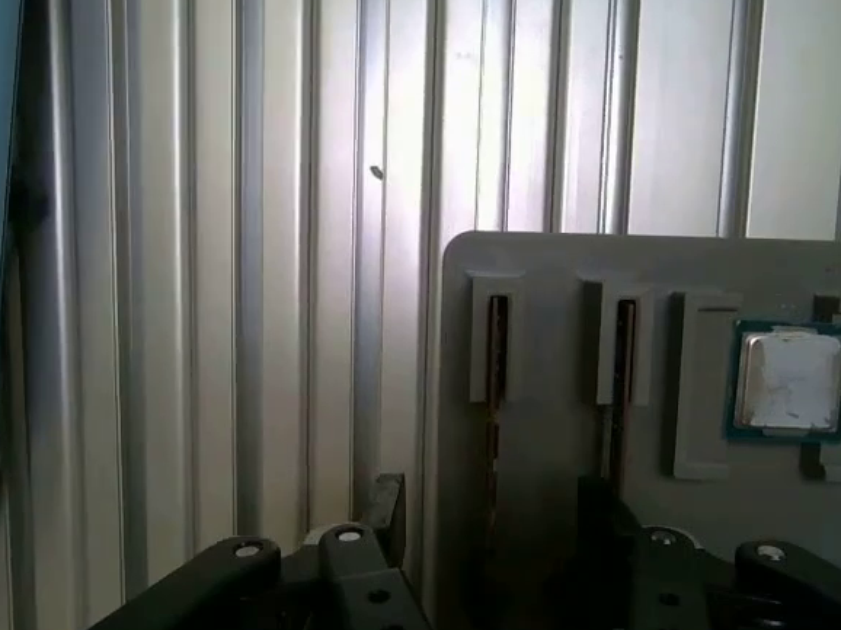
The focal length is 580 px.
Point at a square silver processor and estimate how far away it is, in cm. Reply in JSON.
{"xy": [790, 373], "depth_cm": 17.2}
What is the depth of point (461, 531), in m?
0.190
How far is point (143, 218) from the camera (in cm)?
18.8
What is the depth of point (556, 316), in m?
0.180
